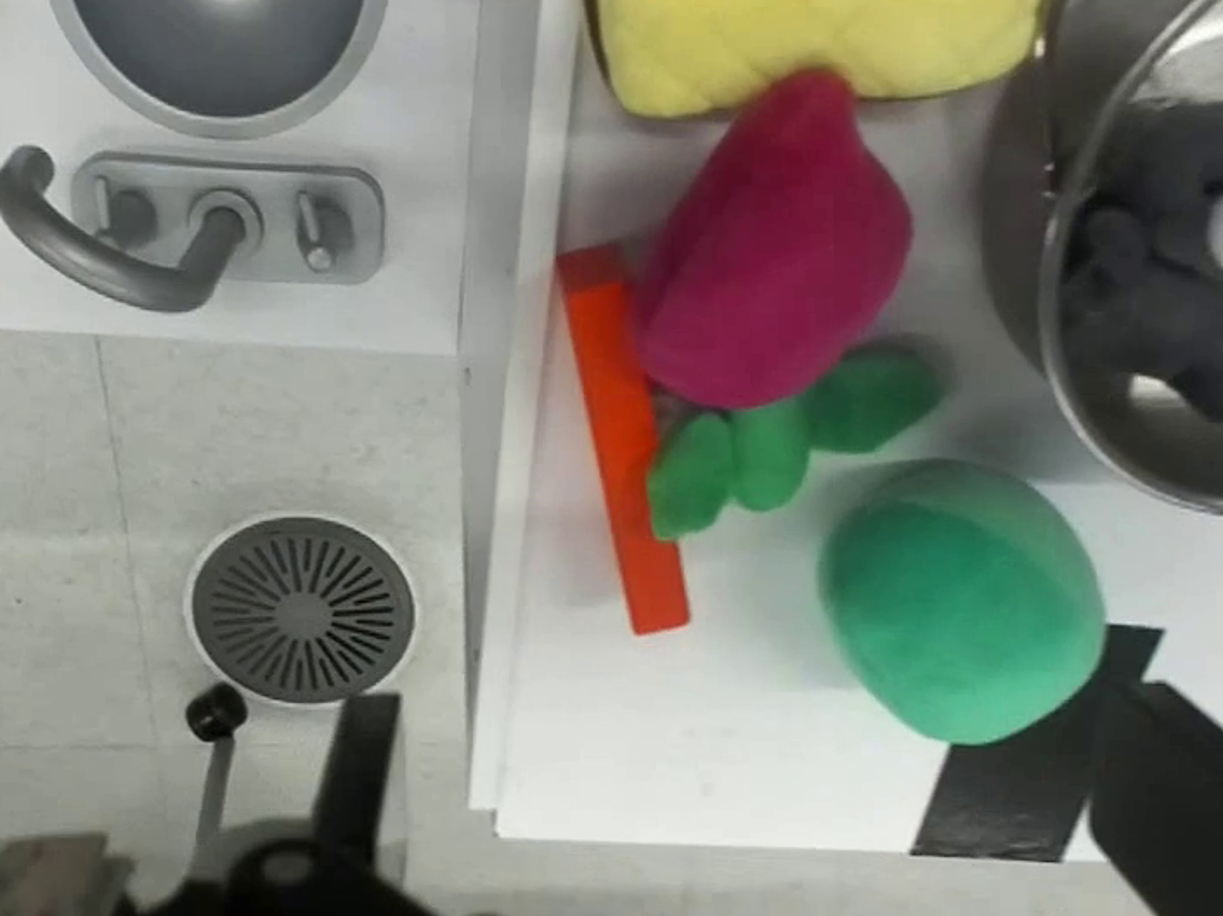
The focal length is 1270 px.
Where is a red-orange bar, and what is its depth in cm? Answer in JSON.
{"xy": [624, 440], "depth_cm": 28.6}
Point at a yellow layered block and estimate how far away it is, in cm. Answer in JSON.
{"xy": [823, 38], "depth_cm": 22.7}
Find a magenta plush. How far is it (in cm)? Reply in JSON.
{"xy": [782, 238], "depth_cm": 24.0}
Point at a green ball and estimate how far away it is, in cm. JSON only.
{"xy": [964, 603], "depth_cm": 28.8}
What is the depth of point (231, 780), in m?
1.392
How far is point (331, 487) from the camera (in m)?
1.214
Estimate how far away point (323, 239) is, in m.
0.624
